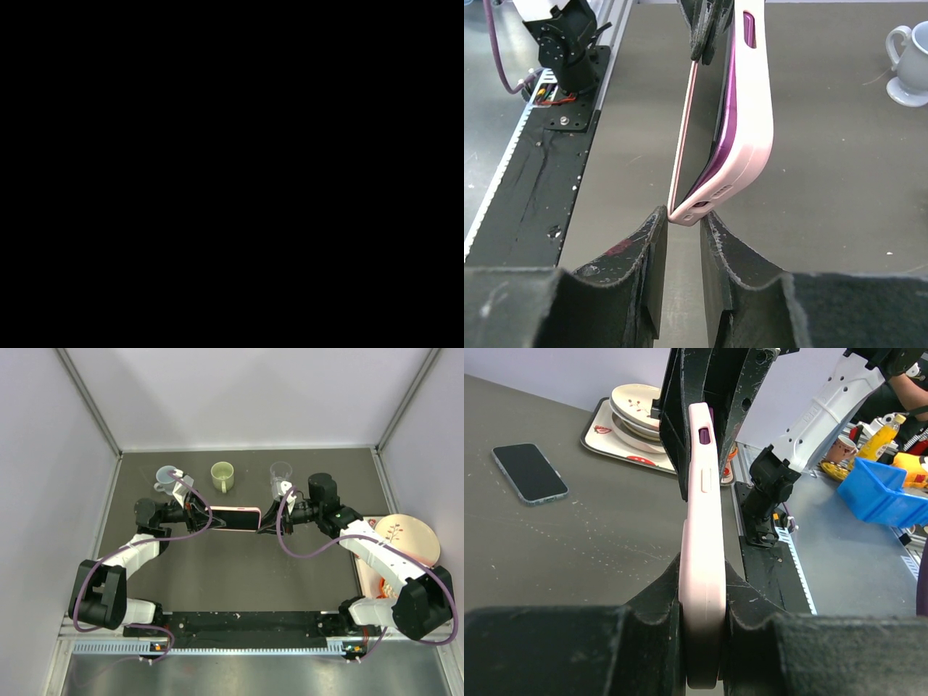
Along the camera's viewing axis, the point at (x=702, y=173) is 10 cm out.
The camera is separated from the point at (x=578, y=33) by 41 cm.
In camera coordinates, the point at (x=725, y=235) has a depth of 11 cm.
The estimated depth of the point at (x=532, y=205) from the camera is 41 cm.
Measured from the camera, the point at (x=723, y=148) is 9 cm away.
